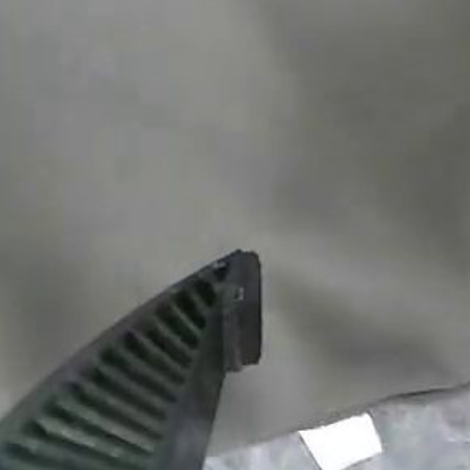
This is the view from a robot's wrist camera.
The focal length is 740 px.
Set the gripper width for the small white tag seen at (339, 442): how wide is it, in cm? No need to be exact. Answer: About 1 centimeter.
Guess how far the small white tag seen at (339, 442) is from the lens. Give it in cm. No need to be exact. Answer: 17 centimeters from the camera.
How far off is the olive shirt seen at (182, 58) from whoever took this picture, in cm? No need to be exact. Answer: Close to 17 centimeters.
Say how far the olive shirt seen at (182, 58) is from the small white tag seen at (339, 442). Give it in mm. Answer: Just about 96 millimeters.
